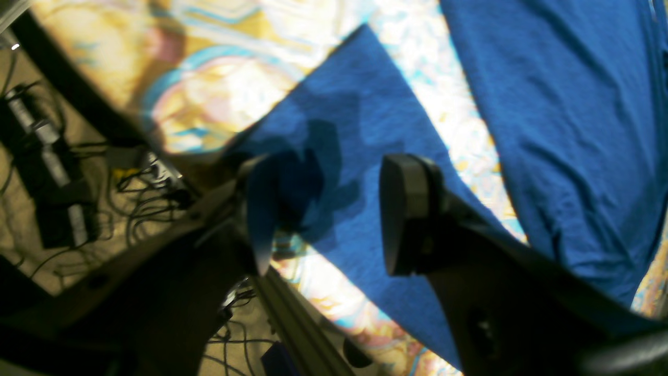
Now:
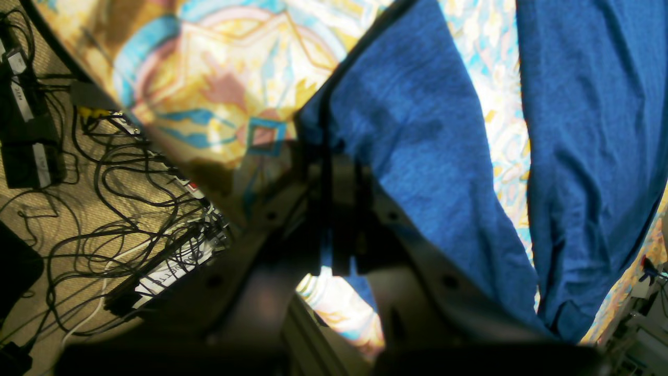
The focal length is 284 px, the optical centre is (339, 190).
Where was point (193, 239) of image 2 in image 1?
hidden
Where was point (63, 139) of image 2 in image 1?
[98, 199]
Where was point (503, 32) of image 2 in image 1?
[440, 50]
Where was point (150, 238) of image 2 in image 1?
hidden
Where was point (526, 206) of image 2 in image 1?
[508, 197]
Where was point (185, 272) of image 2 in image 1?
hidden
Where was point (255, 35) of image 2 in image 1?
[234, 74]
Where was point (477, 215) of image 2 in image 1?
hidden
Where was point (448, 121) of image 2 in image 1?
[401, 124]
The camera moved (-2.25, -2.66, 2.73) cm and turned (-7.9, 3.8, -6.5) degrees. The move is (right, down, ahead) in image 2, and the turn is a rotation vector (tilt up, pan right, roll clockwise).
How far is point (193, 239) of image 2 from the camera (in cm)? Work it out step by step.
Same point in image 1: hidden, so can't triangulate
Estimated depth ≈ 78.9 cm
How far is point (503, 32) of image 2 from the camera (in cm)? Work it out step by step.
Same point in image 1: (440, 50)
Lens distortion: small
Without the rotation = (440, 50) rotated by (7.9, -3.8, 6.5) degrees = (444, 14)
Parallax in x = 444 - 503 = -59 px
Pixels from centre = 444 - 339 = 105 px
Depth = (focal length * move right - pixels from centre * move ahead) / parallax = (284 * (-2.25) - 105 * 2.73) / (-59) = (-639 - 286.65) / (-59) = -925.65 / (-59) = 15.7 cm
